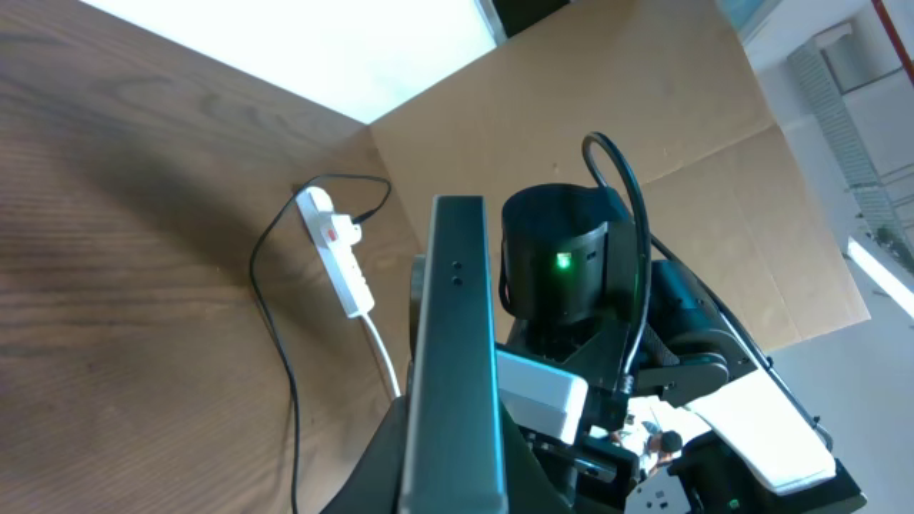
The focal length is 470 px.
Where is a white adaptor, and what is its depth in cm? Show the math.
Position in the image: (334, 230)
Edges: (315, 187), (370, 309)
Size in the image = sqrt((370 - 315)^2 + (309 - 187)^2) = 134 px
True size: about 20.9 cm
Depth = focal length * true size / size in the image = 470 * 20.9 / 134 = 73.3 cm
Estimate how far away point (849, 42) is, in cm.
276.4
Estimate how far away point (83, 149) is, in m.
0.41
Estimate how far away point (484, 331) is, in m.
0.09
